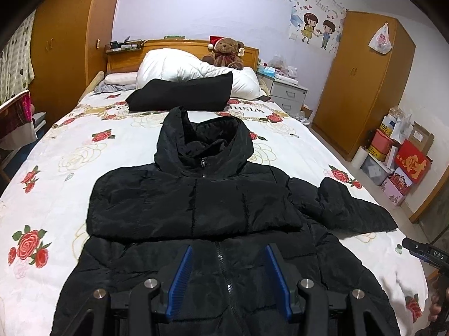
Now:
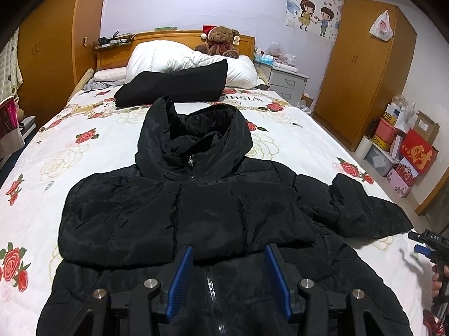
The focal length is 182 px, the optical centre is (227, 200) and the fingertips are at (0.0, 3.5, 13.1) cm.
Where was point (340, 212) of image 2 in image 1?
[325, 207]
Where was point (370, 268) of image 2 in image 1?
[349, 251]
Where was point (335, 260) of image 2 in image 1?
[319, 243]
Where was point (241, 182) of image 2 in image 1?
[245, 181]
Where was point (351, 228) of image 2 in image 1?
[334, 220]
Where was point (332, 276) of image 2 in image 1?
[316, 254]
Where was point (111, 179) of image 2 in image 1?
[138, 172]
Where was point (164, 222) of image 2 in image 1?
[184, 206]
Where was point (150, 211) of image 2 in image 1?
[172, 198]
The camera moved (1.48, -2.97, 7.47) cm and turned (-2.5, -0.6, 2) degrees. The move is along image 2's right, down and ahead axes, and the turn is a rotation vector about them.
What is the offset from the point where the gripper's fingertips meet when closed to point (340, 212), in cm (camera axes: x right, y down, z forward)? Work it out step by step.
Match in image 1: (325, 207)
Lens distortion: too large to triangulate
Depth ≈ 28.1 cm
Right of the camera ≈ 20.5 cm
Down from the camera ≈ 2.1 cm
From the fingertips = (right, down, depth) - fingertips = (20.5, 2.1, 28.1) - (0.0, 3.5, 13.1) = (20.5, -1.4, 15.0) cm
If I closed now, would that point be between the fingertips? no
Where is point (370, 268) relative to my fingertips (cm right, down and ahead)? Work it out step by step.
Match in image 1: (349, 251)
Lens distortion: too large to triangulate
Depth ≈ 20.4 cm
Right of the camera ≈ 22.6 cm
Down from the camera ≈ 10.7 cm
From the fingertips = (right, down, depth) - fingertips = (22.6, 10.7, 20.4) - (0.0, 3.5, 13.1) = (22.6, 7.2, 7.3) cm
If I closed now, would that point be between the fingertips? no
